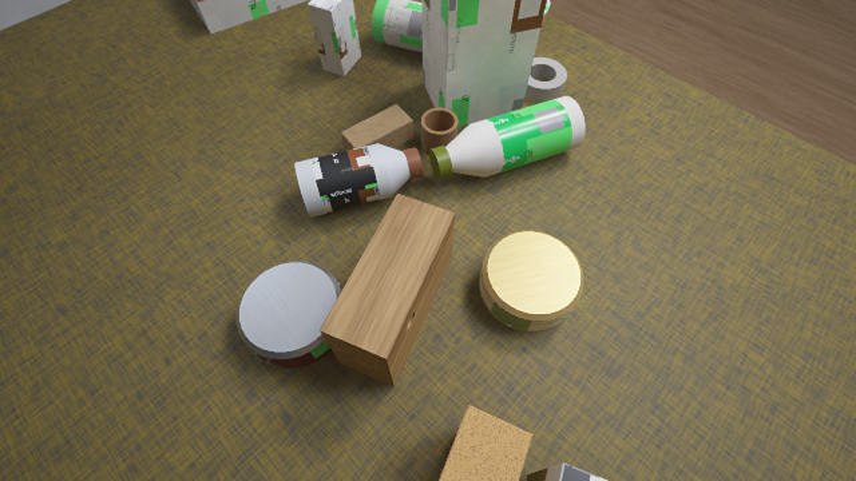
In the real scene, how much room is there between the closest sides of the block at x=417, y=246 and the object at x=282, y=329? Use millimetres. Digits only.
7
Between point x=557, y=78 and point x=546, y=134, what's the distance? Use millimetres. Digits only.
124
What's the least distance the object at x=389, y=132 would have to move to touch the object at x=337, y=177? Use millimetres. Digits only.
8
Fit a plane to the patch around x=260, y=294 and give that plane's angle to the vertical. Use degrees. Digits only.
90
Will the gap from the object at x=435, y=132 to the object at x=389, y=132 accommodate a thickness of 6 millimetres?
Yes
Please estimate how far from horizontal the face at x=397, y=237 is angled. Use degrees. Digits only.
0
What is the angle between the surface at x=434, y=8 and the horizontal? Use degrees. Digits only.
90
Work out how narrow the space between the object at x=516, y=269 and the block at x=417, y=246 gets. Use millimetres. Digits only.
30
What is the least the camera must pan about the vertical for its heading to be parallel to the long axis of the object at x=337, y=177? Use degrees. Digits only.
73
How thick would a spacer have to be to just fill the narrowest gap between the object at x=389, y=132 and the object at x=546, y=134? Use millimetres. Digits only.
49
